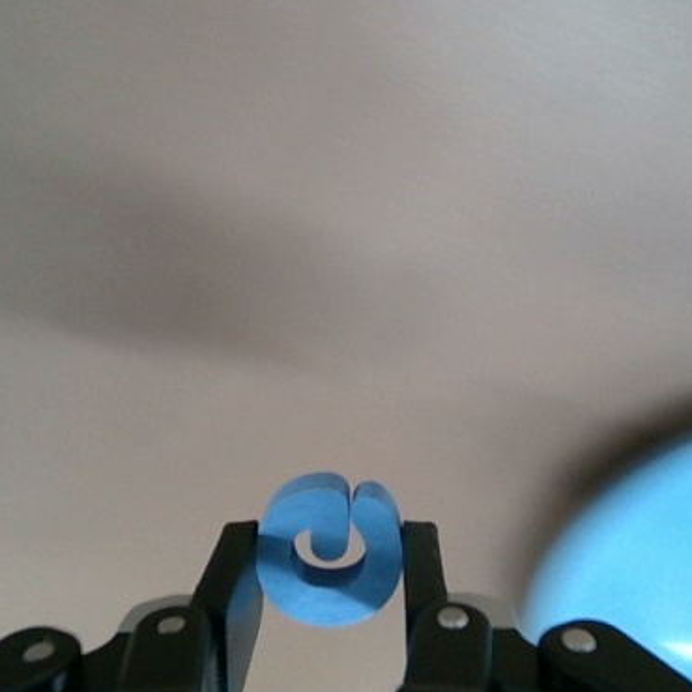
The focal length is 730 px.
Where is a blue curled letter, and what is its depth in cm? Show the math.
Pixel: (333, 547)
Opposite edges: (315, 625), (344, 478)
Span in pixels = sqrt((344 - 315)^2 + (625 - 478)^2) = 150 px
Actual span ≈ 3.0 cm
Depth = focal length * actual span / span in pixels = 730 * 3.0 / 150 = 14.6 cm
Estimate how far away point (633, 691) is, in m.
0.097
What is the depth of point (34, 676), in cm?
10.2
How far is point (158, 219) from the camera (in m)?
0.238
